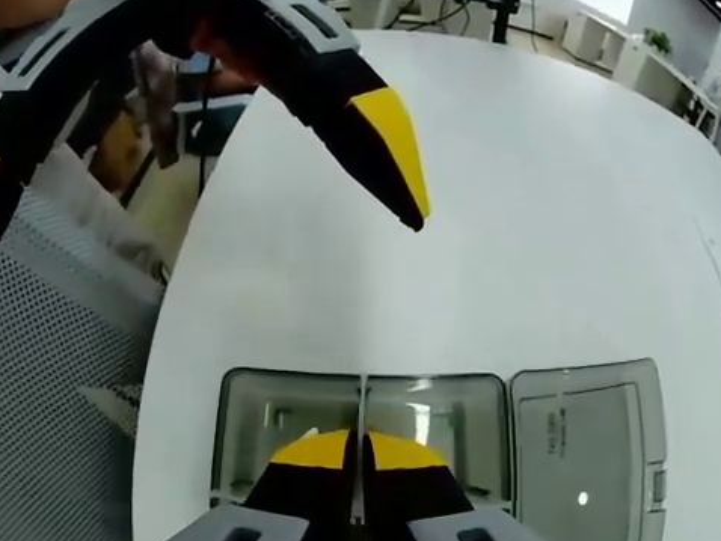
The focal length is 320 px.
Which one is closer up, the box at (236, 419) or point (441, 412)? the box at (236, 419)
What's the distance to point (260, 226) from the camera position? around 9 inches
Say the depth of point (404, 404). around 6 inches
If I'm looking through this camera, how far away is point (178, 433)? around 6 inches
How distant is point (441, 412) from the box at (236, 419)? around 4 inches
